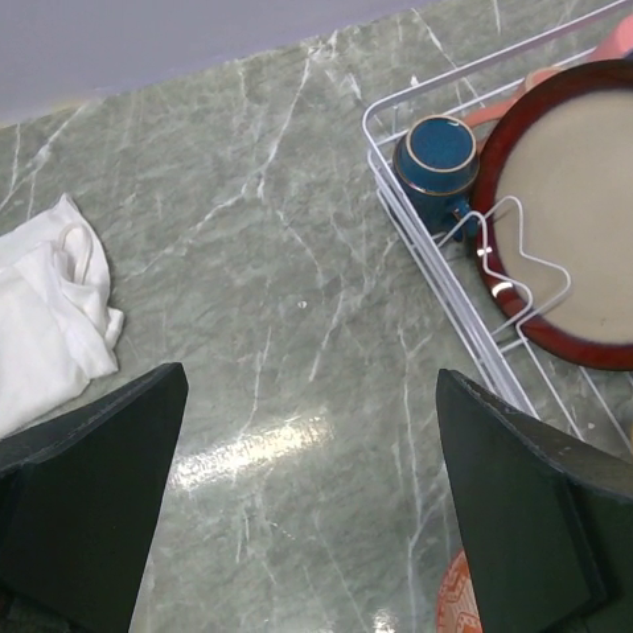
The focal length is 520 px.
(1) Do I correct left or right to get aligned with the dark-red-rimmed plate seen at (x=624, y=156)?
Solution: Right
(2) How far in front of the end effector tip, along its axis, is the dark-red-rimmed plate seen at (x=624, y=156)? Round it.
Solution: ~21 cm
